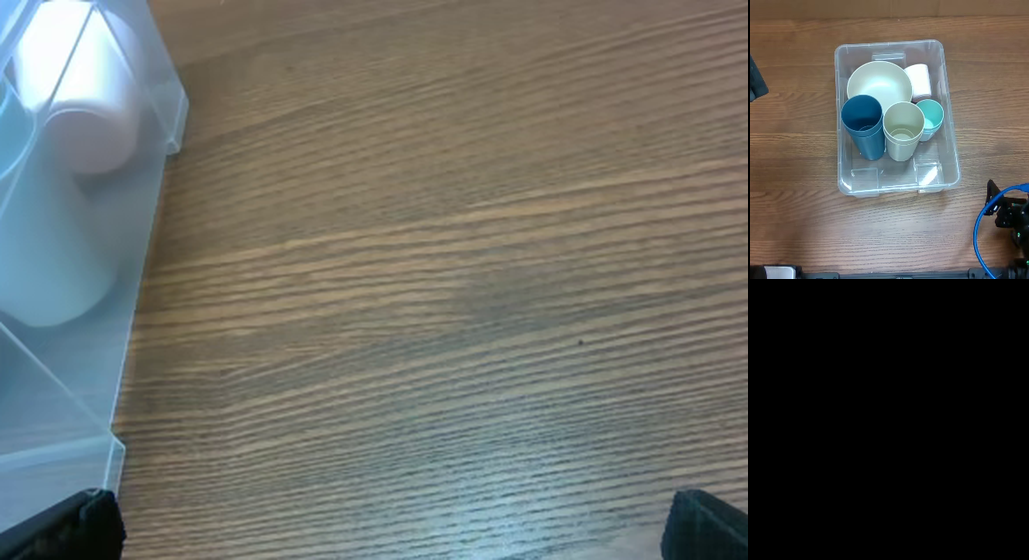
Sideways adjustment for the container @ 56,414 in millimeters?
left: 127 millimeters
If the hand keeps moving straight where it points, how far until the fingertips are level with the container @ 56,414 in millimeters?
110 millimeters
